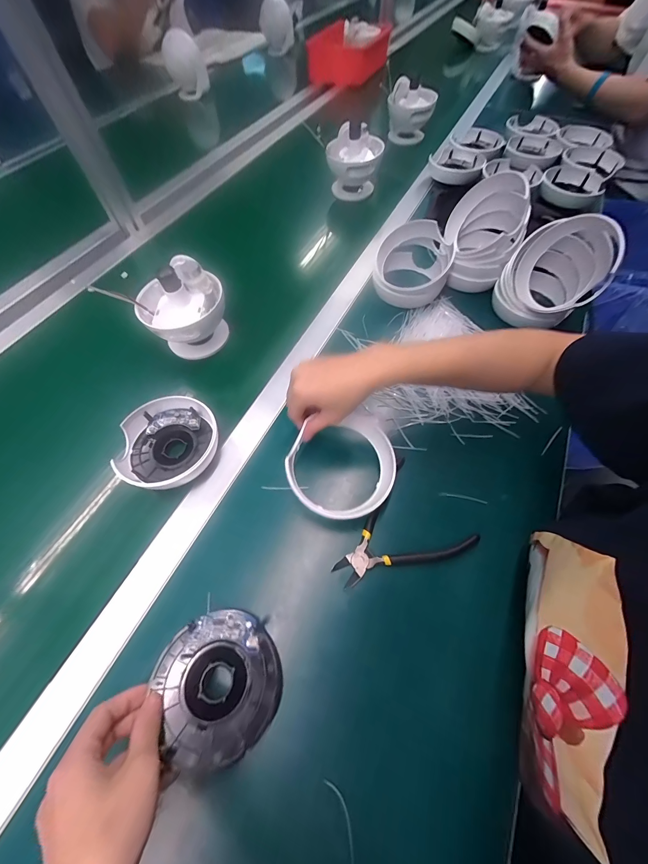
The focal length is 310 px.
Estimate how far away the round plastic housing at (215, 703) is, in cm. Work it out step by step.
Opposite edges: (215, 610), (215, 772)
Physical span across the view ≈ 13.7 cm
Span in pixels = 772 − 610 = 162 px
Depth = focal length × physical span ÷ span in pixels = 310 × 13.7 ÷ 162 = 26.2 cm
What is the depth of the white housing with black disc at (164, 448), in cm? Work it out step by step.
Opposite edges: (111, 460), (212, 460)
Physical span across the view ≈ 12.5 cm
Span in pixels = 212 − 111 = 101 px
Depth = focal length × physical span ÷ span in pixels = 310 × 12.5 ÷ 101 = 38.4 cm
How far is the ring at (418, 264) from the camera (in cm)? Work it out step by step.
Opposite edges: (414, 219), (414, 309)
Physical span across the view ≈ 14.4 cm
Span in pixels = 309 − 219 = 90 px
Depth = focal length × physical span ÷ span in pixels = 310 × 14.4 ÷ 90 = 49.6 cm
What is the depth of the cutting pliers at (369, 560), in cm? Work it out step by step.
Opposite edges: (352, 569), (479, 534)
Physical span across the view ≈ 14.3 cm
Span in pixels = √((479 − 352)² + (569 − 534)²) = 132 px
Depth = focal length × physical span ÷ span in pixels = 310 × 14.3 ÷ 132 = 33.6 cm
